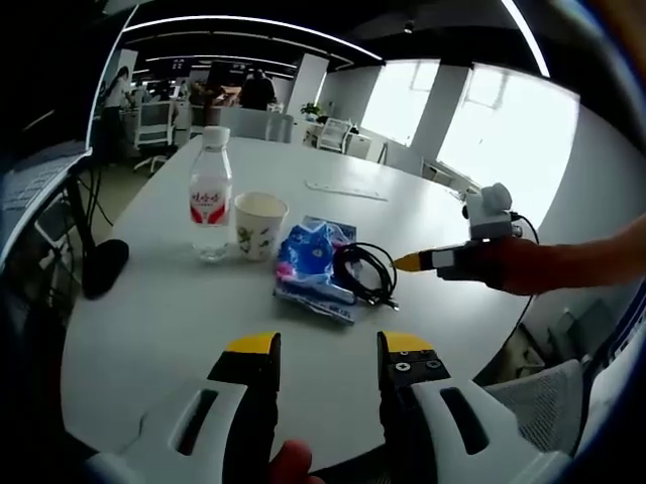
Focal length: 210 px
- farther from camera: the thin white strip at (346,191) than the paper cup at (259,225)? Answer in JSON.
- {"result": true}
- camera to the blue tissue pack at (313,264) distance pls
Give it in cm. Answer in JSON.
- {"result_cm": 29.7}
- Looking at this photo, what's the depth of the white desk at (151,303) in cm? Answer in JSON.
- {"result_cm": 17.4}
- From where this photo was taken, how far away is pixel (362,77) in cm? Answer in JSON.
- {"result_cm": 409.4}
